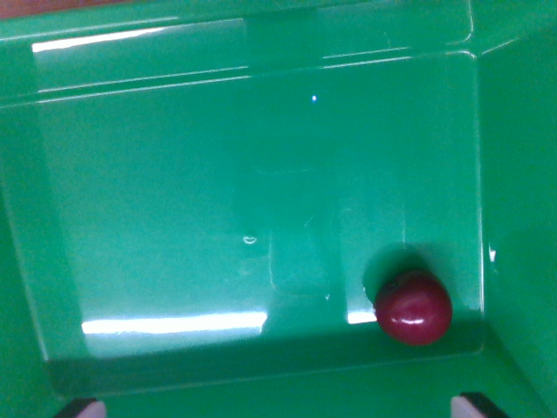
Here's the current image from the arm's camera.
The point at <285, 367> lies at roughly 41.8 cm from the camera.
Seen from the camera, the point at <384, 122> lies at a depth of 37.7 cm.
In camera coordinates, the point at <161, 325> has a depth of 40.8 cm.
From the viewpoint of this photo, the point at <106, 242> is 39.2 cm away.
